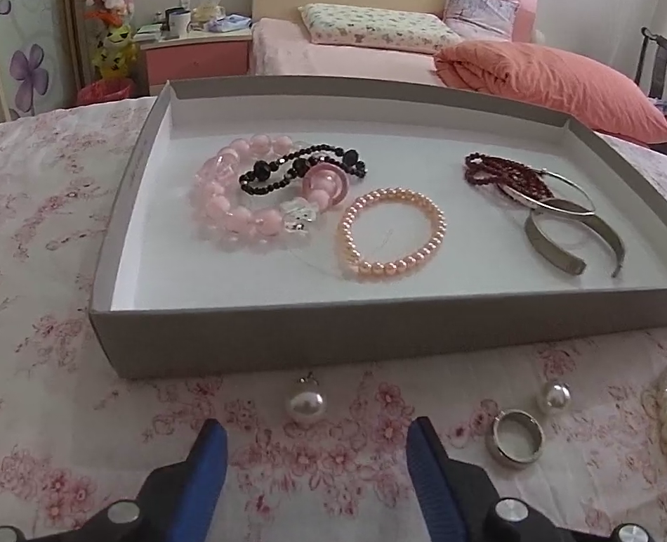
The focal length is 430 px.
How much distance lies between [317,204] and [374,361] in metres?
0.085

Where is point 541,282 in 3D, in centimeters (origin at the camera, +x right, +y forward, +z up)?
(10.2, 19.4, -0.4)

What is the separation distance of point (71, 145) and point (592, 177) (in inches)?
15.39

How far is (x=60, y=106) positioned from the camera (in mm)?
1569

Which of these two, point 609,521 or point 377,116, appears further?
point 377,116

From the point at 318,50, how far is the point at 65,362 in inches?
61.39

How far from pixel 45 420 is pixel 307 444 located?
3.57 inches

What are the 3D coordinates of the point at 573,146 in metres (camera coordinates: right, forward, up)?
(0.203, 0.315, 0.111)

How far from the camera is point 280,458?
4.75 inches

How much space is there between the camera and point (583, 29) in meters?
2.077

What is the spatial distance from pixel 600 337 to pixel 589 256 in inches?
2.50

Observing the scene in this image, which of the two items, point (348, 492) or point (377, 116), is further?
point (377, 116)

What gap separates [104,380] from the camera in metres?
0.131

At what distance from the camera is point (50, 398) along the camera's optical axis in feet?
0.402

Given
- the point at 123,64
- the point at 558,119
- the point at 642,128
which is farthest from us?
the point at 123,64

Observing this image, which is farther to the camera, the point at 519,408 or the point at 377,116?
the point at 377,116

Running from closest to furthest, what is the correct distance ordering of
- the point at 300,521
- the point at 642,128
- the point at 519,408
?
the point at 300,521, the point at 519,408, the point at 642,128

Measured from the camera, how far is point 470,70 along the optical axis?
48.83 inches

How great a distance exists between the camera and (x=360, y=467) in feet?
0.399

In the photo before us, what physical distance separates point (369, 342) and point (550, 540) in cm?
8.7

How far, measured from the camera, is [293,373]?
143mm

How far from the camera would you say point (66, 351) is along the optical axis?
0.137m

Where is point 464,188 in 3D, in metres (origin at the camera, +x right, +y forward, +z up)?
(0.078, 0.247, 0.050)
